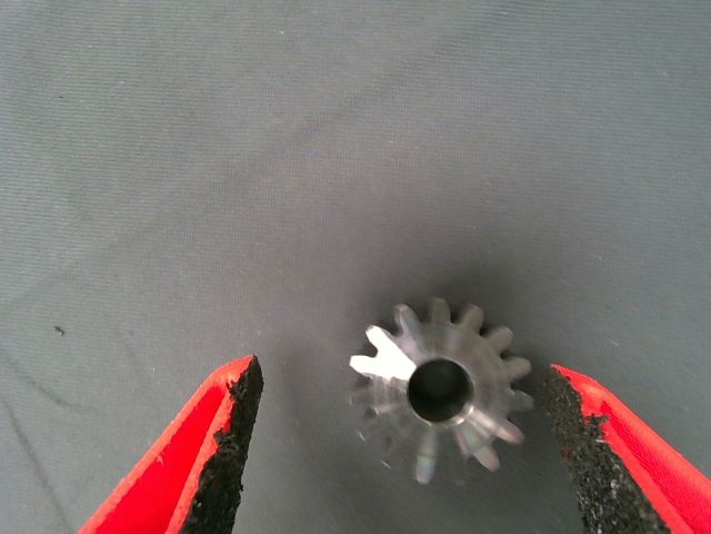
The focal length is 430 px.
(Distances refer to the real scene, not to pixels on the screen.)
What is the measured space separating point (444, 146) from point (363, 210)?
29mm

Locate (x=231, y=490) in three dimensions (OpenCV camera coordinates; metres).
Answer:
(-0.023, 0.038, 0.074)

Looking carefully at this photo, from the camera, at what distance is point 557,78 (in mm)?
120

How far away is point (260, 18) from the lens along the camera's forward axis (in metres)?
0.126

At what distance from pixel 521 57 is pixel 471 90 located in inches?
0.67

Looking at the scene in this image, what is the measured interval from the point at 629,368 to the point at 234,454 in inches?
4.11

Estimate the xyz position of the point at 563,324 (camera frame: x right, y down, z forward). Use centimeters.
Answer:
(5.5, 1.5, 11.9)

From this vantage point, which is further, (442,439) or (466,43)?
(466,43)

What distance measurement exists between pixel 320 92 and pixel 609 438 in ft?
0.359

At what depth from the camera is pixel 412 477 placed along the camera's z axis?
12.0 centimetres

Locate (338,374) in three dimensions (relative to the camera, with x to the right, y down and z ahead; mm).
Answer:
(-7, 29, 122)

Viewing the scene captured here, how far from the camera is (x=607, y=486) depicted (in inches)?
2.80

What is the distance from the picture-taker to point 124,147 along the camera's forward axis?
12.8 centimetres

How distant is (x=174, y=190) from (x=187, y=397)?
0.060 metres

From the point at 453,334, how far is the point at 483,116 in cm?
6.3

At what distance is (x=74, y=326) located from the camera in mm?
128

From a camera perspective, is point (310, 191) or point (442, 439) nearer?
point (442, 439)

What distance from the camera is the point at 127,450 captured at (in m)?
0.125

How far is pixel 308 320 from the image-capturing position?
0.404 feet

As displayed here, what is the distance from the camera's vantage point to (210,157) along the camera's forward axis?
0.413 feet

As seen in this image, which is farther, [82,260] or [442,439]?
[82,260]
